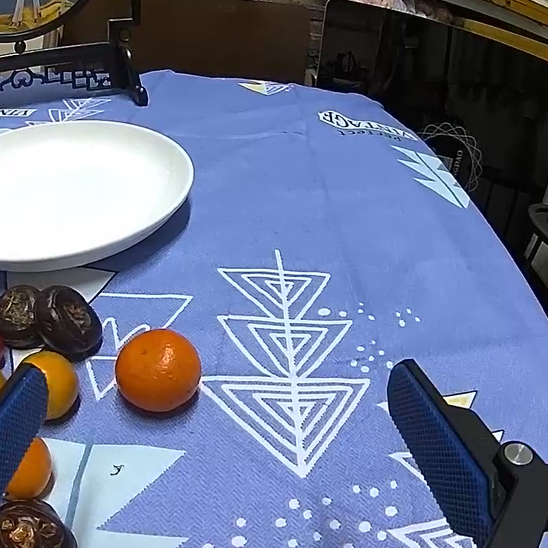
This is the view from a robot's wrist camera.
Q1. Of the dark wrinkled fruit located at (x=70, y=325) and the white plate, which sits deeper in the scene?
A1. The white plate.

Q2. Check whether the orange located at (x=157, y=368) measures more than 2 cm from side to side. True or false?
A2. True.

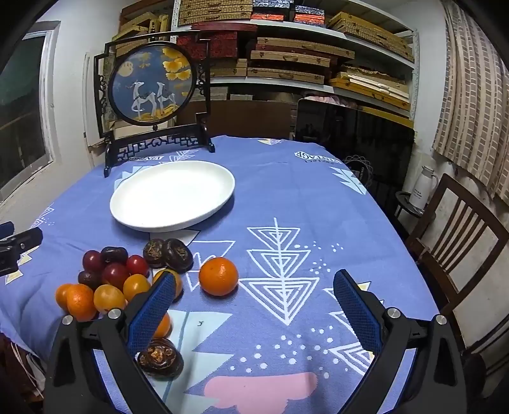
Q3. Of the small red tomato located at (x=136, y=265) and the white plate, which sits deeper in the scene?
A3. The white plate.

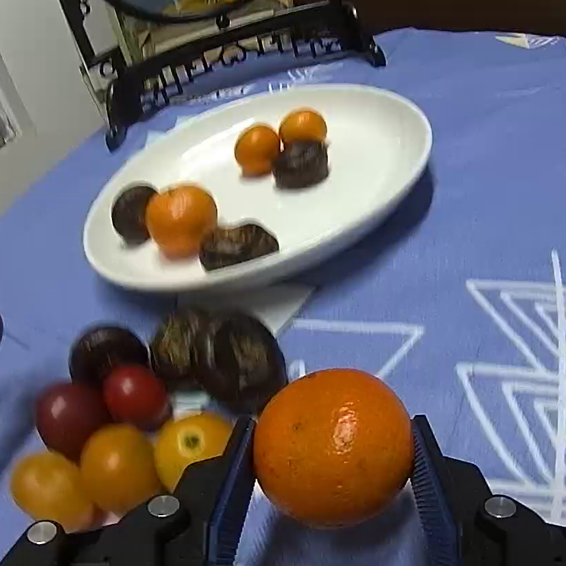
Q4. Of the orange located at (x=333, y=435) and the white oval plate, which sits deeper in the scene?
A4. The white oval plate.

